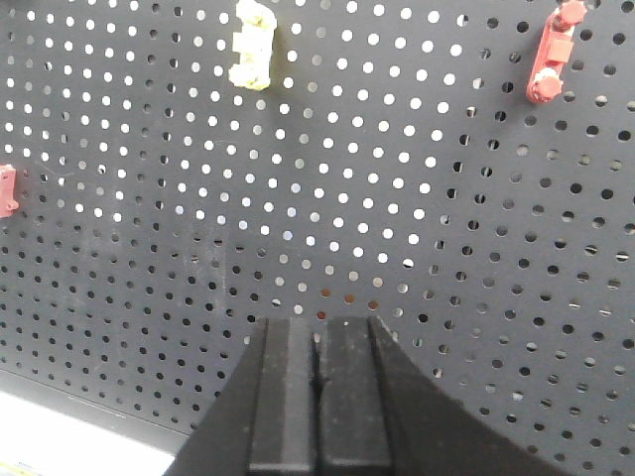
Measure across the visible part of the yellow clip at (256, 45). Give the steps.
Real size ≈ 2.5 cm
Edge pixels: (232, 43), (272, 47)
Size in pixels = √((272 - 232)² + (47 - 43)²) = 40 px
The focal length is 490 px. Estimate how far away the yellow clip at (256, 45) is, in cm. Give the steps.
Depth = focal length · real size / size in pixels = 490 · 2.5 / 40 = 30.6 cm
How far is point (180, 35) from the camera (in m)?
0.33
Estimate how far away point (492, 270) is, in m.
0.30
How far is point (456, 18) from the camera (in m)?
0.28
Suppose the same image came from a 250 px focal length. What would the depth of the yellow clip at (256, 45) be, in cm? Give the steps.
Depth = focal length · real size / size in pixels = 250 · 2.5 / 40 = 15.6 cm
